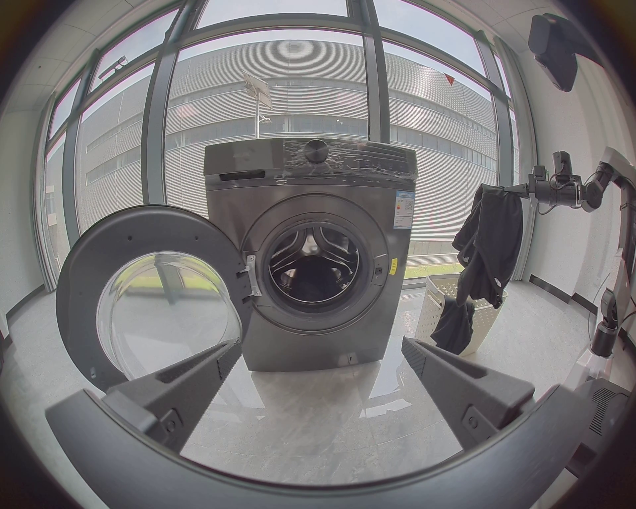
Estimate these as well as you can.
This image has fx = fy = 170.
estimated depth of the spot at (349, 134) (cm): 92.1
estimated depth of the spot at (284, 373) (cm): 63.0
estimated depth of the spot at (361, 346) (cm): 61.8
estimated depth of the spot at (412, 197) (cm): 44.7
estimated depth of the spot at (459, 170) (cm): 102.3
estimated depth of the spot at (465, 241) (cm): 43.1
